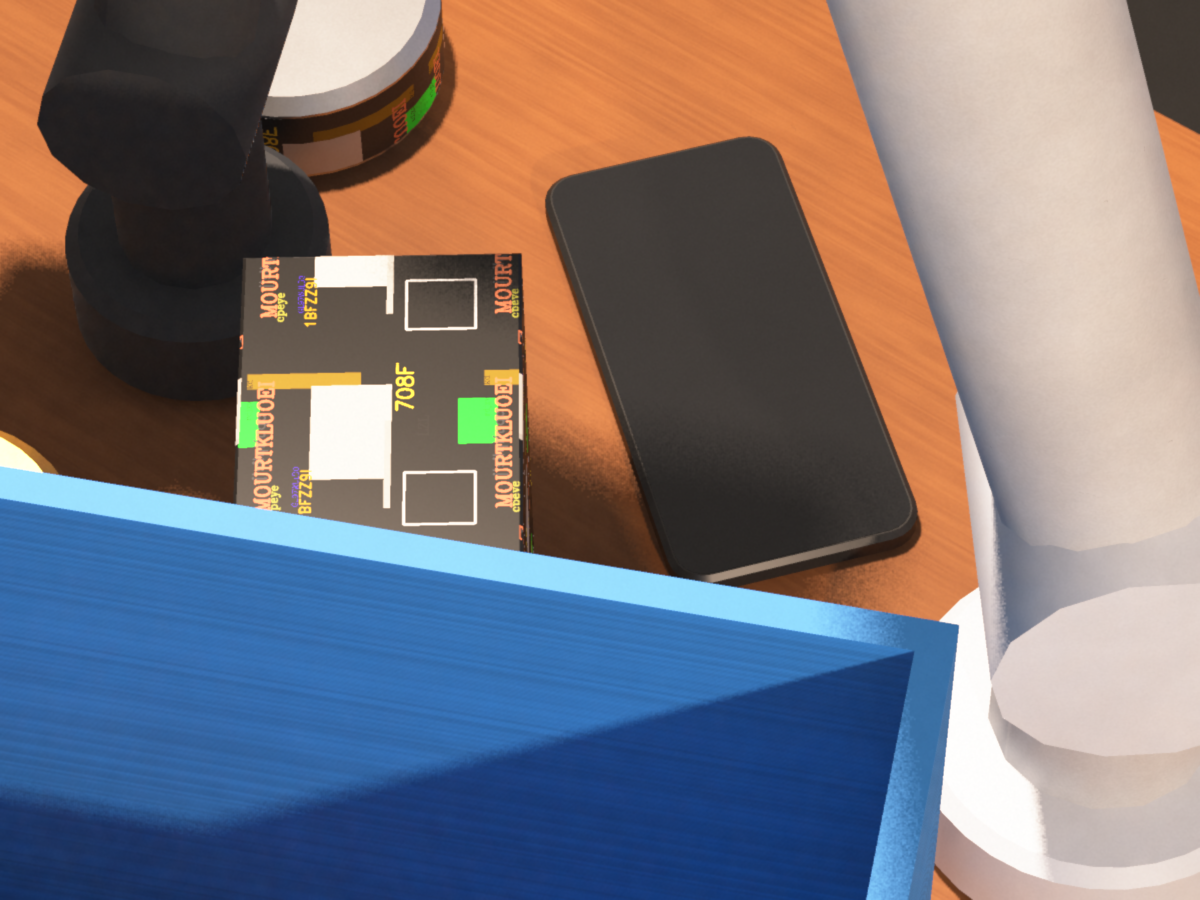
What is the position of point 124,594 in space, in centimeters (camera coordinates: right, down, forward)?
(-10.2, 3.1, 93.6)

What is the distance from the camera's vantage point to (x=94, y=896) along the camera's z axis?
105.4cm

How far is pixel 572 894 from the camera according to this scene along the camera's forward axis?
1.00m

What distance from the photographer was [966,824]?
1.08 m

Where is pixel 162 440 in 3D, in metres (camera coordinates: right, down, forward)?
(-0.120, -0.003, 1.192)

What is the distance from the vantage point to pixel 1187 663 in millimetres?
1004

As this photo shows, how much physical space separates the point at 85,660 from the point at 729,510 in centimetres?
25.4

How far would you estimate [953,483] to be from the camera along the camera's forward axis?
1181 mm

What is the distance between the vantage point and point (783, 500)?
116.8 cm

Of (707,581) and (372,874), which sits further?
(707,581)

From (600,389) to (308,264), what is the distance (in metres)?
0.19

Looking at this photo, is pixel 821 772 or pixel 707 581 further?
pixel 707 581

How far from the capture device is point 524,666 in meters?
0.93

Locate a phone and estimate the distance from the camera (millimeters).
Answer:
(729, 364), 1194 millimeters

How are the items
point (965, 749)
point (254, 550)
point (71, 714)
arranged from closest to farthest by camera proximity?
1. point (254, 550)
2. point (71, 714)
3. point (965, 749)

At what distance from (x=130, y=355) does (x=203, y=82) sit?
0.12 meters

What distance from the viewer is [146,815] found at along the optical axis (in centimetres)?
101.5

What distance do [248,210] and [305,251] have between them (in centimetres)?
2.8
